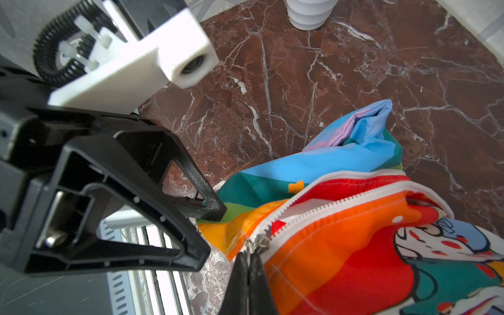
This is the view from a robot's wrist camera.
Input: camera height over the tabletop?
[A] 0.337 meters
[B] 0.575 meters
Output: [A] 0.337 meters
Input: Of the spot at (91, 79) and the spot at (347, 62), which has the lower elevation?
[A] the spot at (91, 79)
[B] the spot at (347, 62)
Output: [B] the spot at (347, 62)
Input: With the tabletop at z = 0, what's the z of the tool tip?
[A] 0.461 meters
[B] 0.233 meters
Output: [B] 0.233 meters
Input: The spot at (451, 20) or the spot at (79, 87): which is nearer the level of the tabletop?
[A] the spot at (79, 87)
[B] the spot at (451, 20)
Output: [B] the spot at (451, 20)
